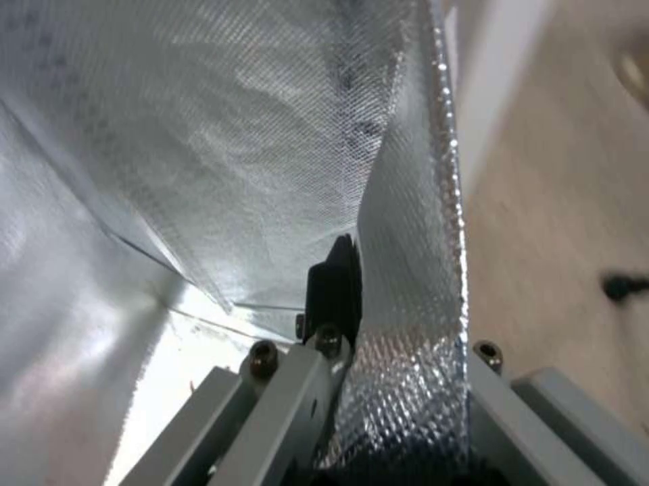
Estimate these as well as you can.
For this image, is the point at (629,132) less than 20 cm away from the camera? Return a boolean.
False
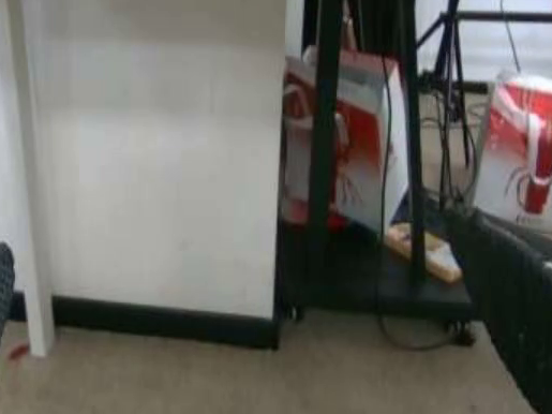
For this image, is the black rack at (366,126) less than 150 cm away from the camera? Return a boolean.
True
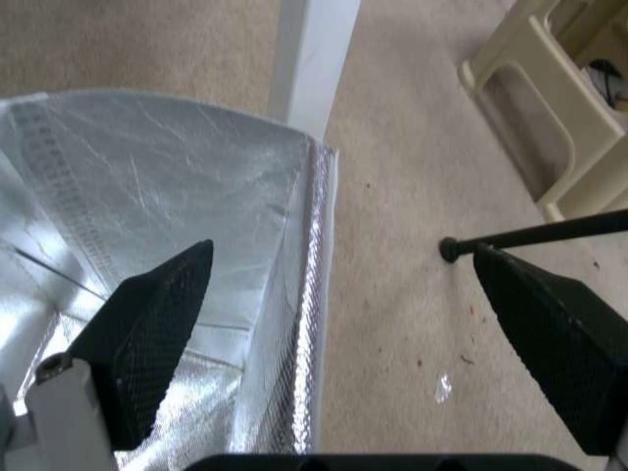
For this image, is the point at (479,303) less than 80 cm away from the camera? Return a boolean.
True
